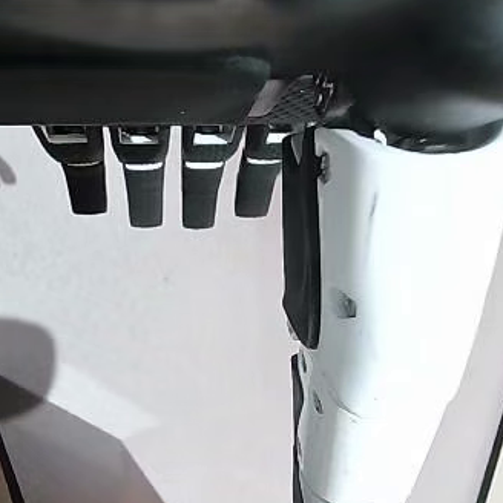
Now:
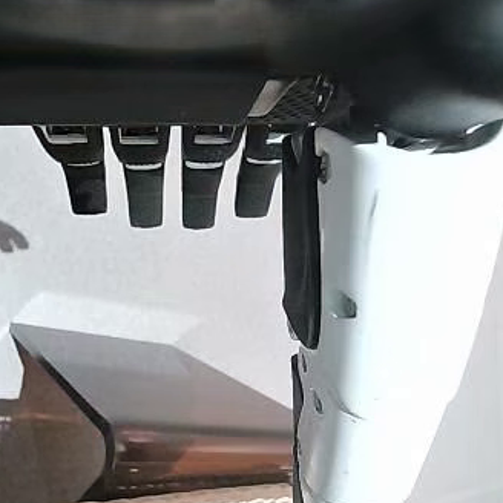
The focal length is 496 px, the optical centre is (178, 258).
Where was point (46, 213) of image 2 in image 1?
[56, 261]
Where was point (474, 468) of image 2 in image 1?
out of view
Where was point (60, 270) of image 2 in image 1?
[43, 322]
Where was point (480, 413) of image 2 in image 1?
out of view
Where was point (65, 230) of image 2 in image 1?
[66, 284]
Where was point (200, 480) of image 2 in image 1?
out of view
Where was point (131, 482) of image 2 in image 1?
out of view
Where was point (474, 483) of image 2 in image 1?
out of view
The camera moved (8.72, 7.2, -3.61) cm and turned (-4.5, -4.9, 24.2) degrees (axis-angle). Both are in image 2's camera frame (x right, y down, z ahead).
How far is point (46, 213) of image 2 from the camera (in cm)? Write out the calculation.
Match in image 1: (56, 261)
Lens distortion: small
Without the rotation = (56, 261) rotated by (4.5, 4.9, -24.2) degrees = (103, 264)
Shift in x = 103 - 46 = 57 px
Pixels from centre = 103 - 178 = -75 px
Depth = (focal length · move right - pixels from centre · move ahead) / shift = (496 · 8.72 - (-75) · (-3.61)) / 57 = (4325.12 - 270.75) / 57 = 4054.37 / 57 = 71.1 cm
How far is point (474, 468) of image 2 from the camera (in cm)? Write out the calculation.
Match in image 1: out of view, so can't triangulate
Depth by eye ≈ 122.7 cm
